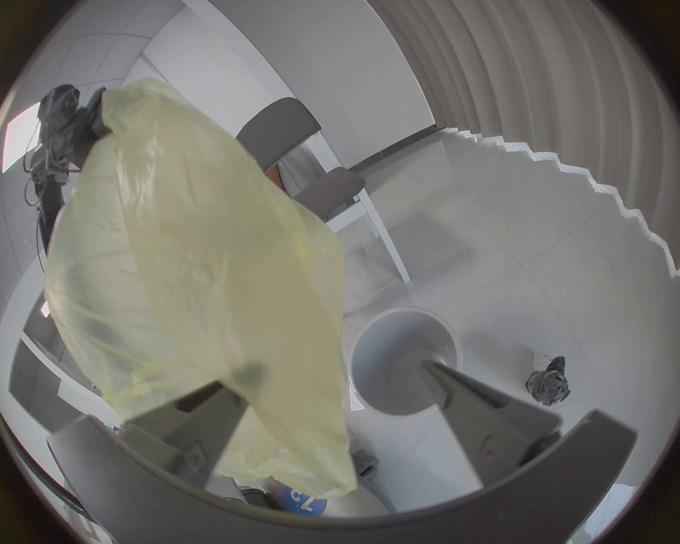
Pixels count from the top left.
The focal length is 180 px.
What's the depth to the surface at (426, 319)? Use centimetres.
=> roughly 35.8 cm
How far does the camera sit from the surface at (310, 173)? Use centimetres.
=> roughly 124.2 cm
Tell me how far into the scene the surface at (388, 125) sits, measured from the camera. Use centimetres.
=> roughly 152.2 cm
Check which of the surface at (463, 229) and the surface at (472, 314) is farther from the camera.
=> the surface at (463, 229)
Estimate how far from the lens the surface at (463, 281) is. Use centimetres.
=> roughly 56.8 cm
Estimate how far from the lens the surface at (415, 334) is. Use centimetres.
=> roughly 43.6 cm
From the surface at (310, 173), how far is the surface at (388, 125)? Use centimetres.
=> roughly 107.7 cm
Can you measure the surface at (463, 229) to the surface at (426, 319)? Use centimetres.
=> roughly 56.3 cm
